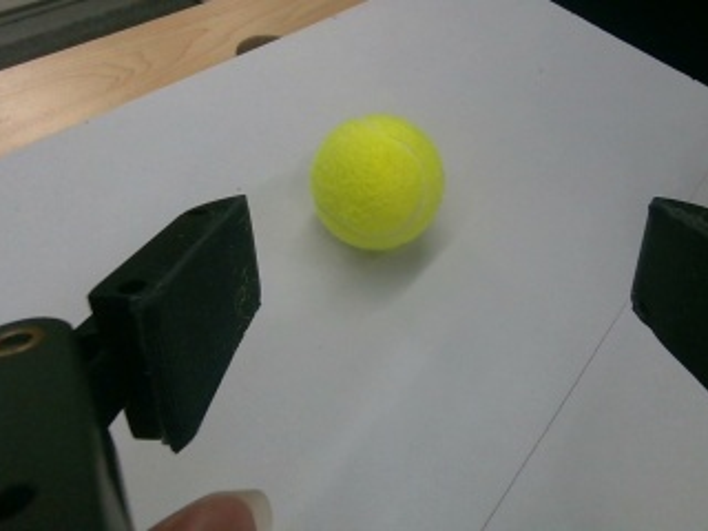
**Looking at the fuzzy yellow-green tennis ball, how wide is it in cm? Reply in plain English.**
The width of the fuzzy yellow-green tennis ball is 6.1 centimetres.

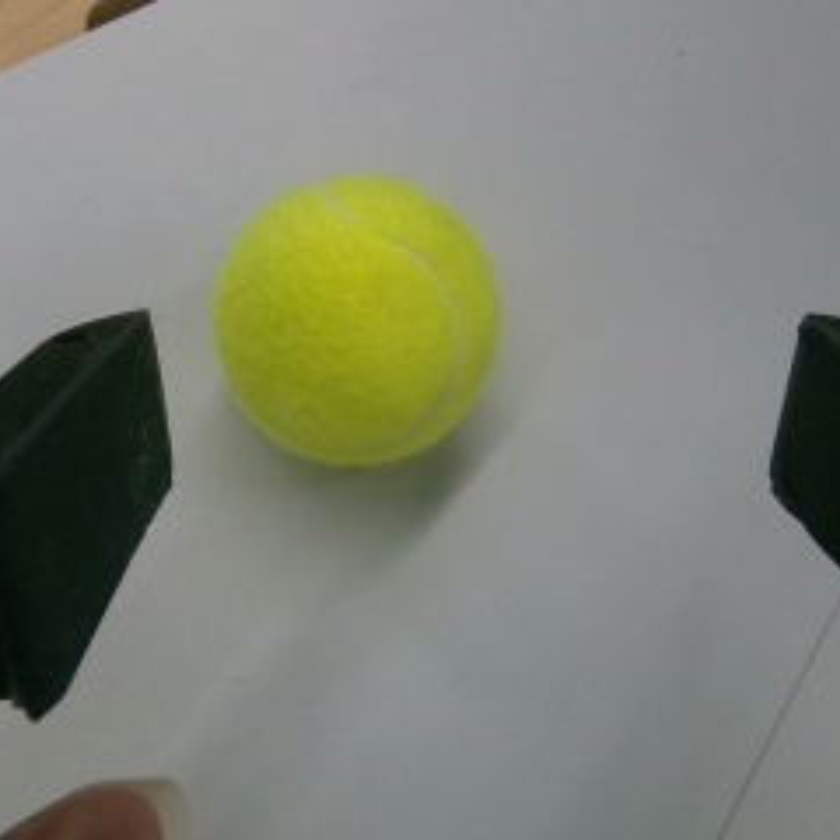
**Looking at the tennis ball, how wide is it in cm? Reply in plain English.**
The width of the tennis ball is 6.1 centimetres.

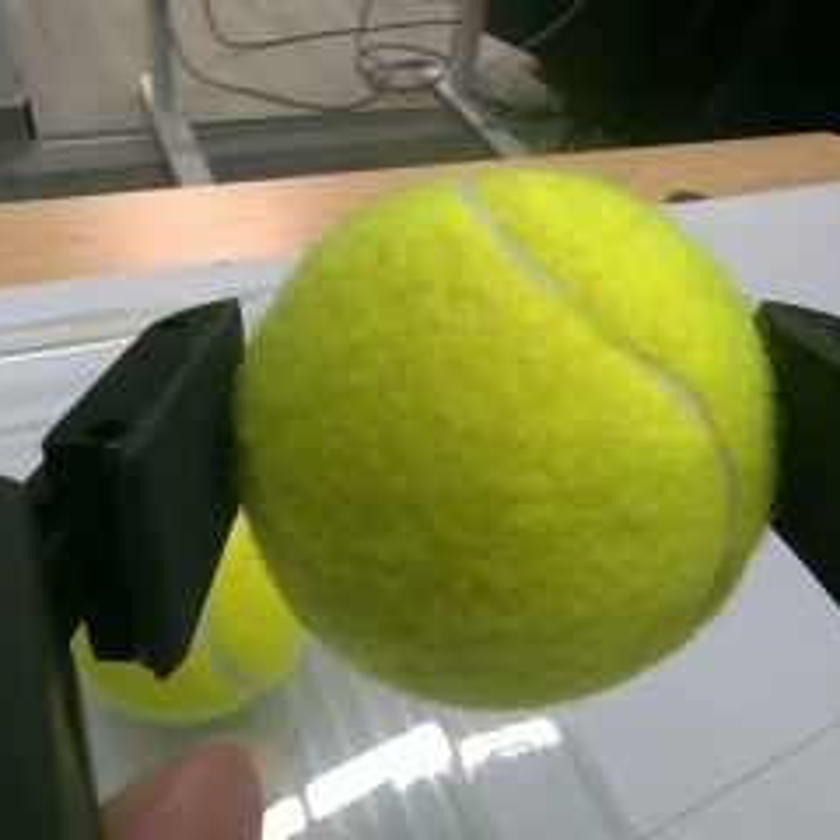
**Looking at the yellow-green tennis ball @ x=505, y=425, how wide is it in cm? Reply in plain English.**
The width of the yellow-green tennis ball @ x=505, y=425 is 5.5 centimetres.

